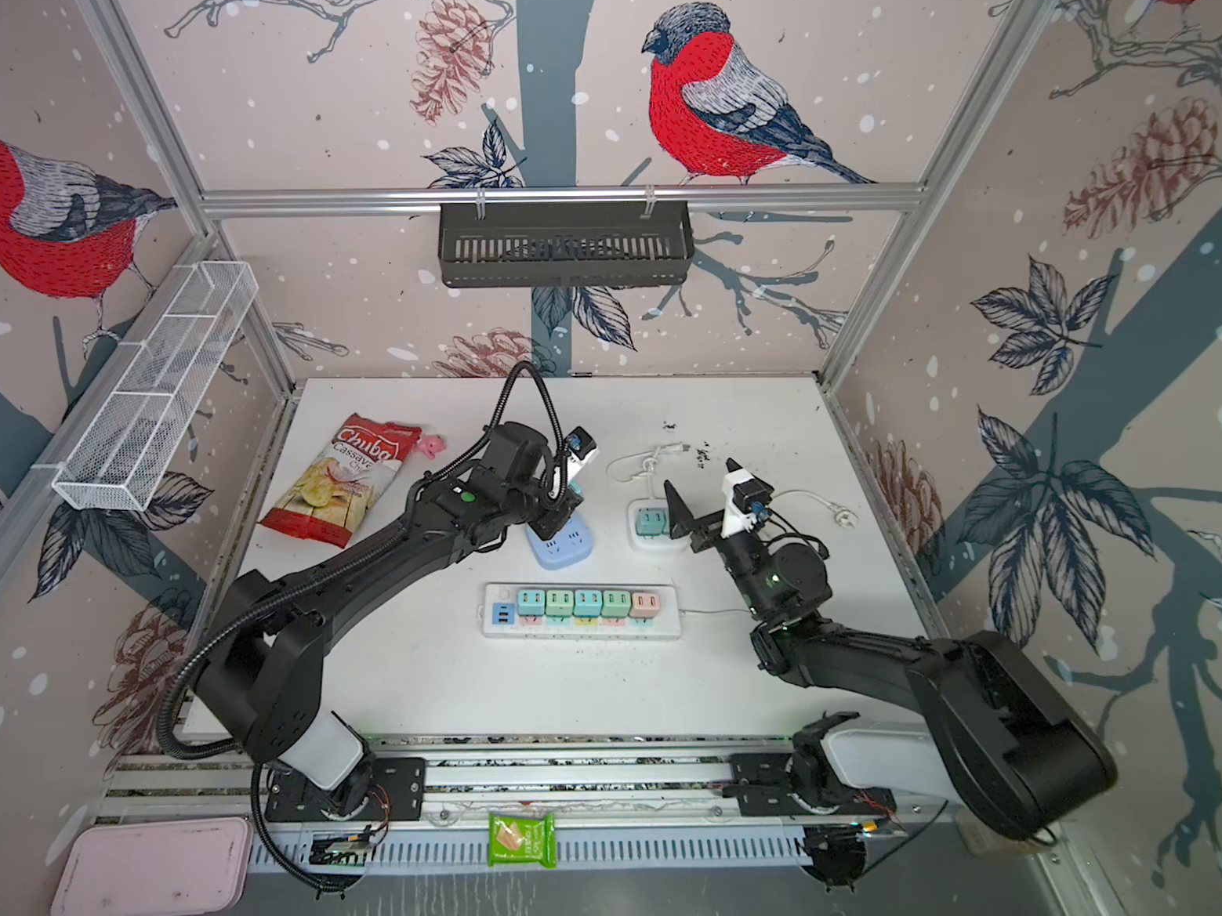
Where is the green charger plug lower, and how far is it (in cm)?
(617, 604), 83.9 cm
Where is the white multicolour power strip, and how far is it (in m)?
(571, 612), 0.856 m
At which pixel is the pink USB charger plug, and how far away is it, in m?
(643, 606), 0.836 m
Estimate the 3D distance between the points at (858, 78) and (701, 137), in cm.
22.6
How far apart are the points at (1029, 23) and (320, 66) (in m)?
0.957
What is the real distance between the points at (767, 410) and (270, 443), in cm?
104.1
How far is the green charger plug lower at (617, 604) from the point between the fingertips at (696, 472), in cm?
22.7
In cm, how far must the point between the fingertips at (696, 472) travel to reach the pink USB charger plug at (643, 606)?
21.2
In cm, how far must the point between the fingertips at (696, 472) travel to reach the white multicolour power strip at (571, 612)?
27.9
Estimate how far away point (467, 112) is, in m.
0.871
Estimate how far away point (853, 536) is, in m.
0.982
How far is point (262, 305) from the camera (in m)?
1.117
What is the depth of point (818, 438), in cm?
113.6
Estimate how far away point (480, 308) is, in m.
1.153
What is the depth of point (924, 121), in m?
0.870
